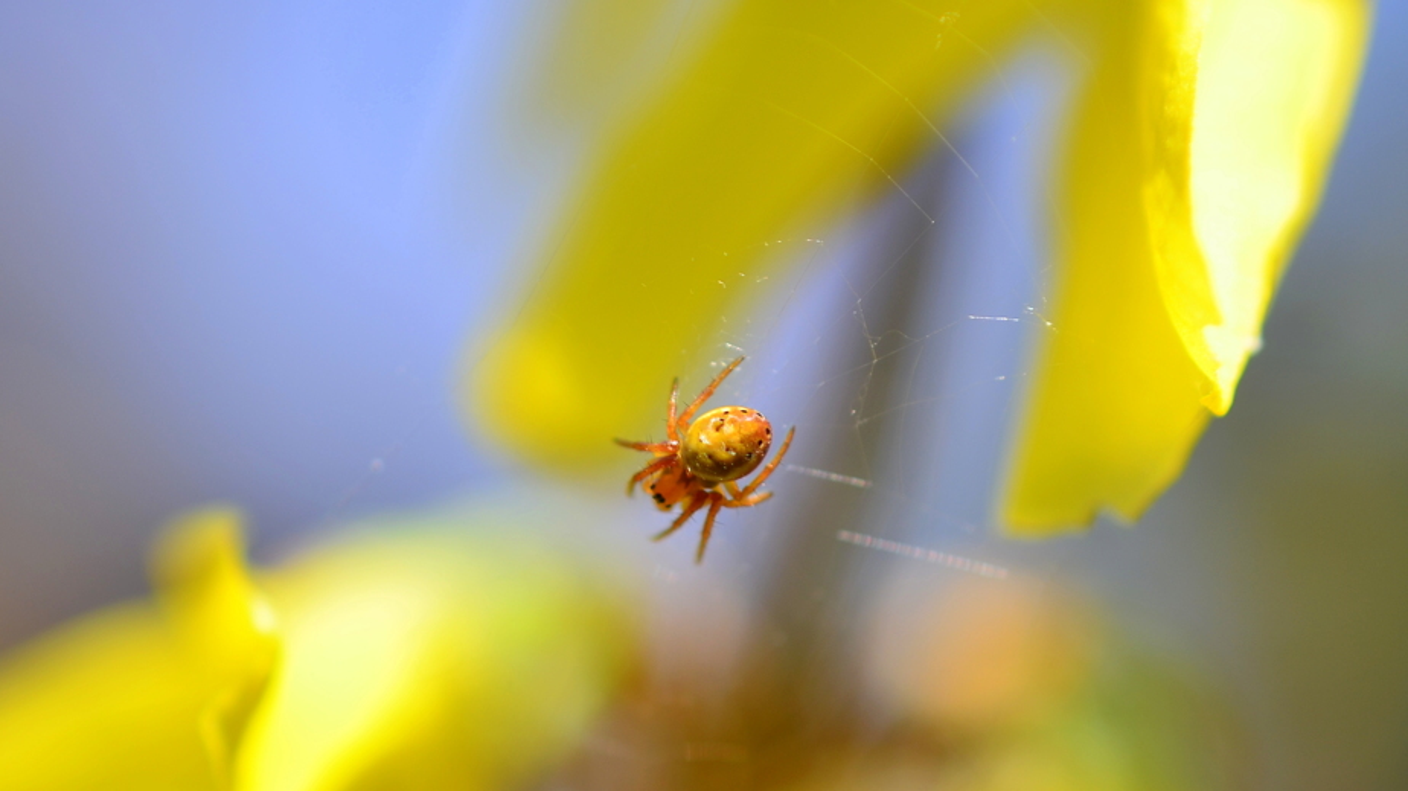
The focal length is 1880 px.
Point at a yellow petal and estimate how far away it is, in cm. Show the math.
Location: (422, 665)
Edges: (235, 742), (607, 599)
Size in pixels = √((607 − 235)² + (742 − 599)²) = 399 px
Physical size ≈ 1.3 cm
Distance = focal length × physical size ÷ size in pixels = 1880 × 1.3 ÷ 399 = 6.1 cm
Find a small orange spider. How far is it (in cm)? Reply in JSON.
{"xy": [707, 459], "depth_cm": 5.4}
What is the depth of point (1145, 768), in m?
0.060
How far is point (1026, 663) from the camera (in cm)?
6.2
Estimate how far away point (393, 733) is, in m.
0.059
